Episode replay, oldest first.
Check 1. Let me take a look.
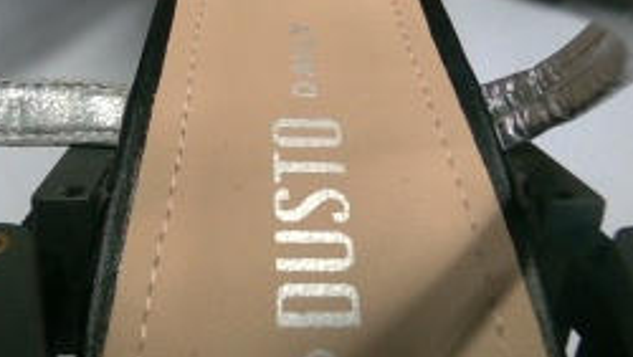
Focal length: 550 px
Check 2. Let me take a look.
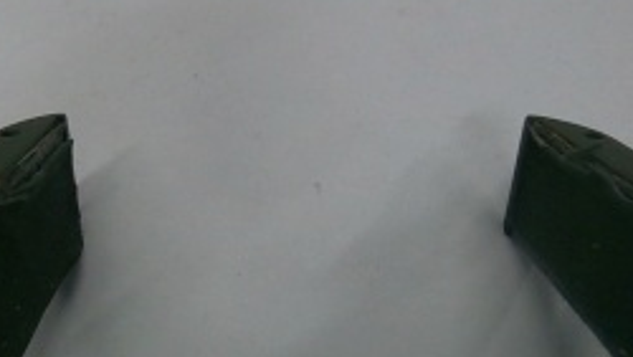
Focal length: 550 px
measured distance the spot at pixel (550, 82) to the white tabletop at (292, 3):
0.06m.
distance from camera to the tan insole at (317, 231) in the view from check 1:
0.07m.
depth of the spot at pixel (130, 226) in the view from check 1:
0.07m.
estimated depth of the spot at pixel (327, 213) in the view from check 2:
0.11m.
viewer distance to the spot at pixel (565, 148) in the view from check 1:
0.18m.
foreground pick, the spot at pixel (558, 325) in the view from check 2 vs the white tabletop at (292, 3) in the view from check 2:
The spot at pixel (558, 325) in the view from check 2.
